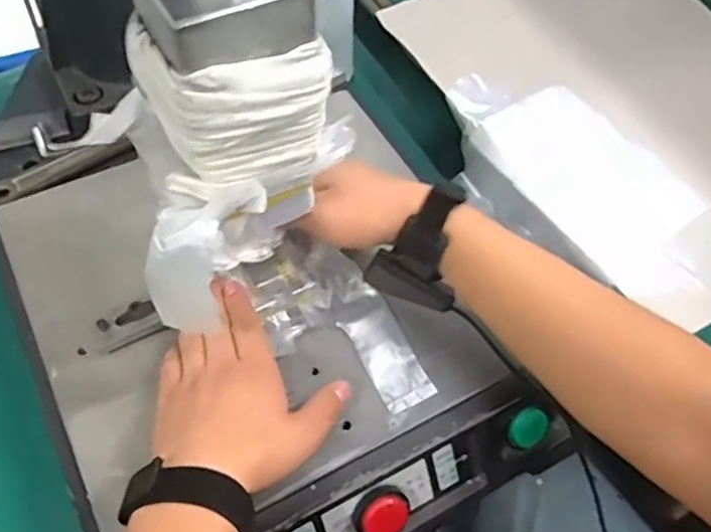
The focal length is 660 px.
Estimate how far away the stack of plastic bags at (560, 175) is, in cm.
63.7
